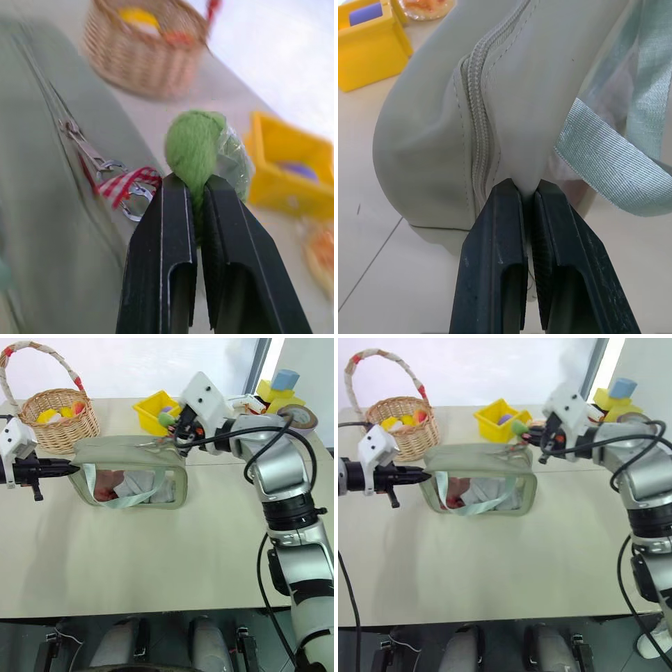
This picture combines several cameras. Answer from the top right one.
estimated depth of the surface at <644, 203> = 0.095m
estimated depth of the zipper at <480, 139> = 0.096m
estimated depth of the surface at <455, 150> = 0.100m
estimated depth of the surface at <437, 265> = 0.218m
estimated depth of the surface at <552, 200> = 0.075m
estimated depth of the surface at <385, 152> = 0.104m
